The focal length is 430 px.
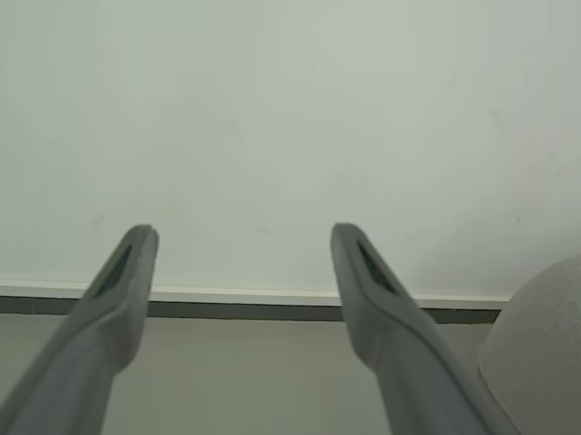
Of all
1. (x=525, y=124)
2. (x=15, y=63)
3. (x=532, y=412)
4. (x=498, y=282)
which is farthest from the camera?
(x=498, y=282)

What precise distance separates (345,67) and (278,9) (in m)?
0.128

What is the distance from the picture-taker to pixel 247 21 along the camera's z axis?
0.560m

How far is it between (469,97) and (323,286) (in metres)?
0.404

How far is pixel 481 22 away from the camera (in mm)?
638

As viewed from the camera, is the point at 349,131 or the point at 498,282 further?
the point at 498,282

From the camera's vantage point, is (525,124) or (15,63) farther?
(525,124)

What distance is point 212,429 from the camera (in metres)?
0.616

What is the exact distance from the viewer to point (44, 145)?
22.55 inches

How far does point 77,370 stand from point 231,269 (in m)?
0.699

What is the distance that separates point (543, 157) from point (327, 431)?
0.581 metres

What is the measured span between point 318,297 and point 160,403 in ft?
1.107

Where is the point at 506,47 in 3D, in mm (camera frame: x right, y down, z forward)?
(319, -253, 668)

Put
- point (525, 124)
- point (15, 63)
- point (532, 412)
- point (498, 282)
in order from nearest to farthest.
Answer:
point (15, 63) < point (532, 412) < point (525, 124) < point (498, 282)

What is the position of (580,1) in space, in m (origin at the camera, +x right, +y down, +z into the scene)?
(0.420, -0.315, 0.656)

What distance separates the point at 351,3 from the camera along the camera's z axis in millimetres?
581

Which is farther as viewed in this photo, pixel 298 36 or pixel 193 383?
pixel 193 383

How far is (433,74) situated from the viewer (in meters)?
0.663

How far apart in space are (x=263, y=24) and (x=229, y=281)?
17.05 inches

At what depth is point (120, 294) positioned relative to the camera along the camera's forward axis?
84 millimetres

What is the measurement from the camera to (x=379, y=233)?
0.795 metres

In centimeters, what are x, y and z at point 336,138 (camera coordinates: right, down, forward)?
(7.0, -12.2, 67.9)

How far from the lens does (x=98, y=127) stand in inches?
22.82
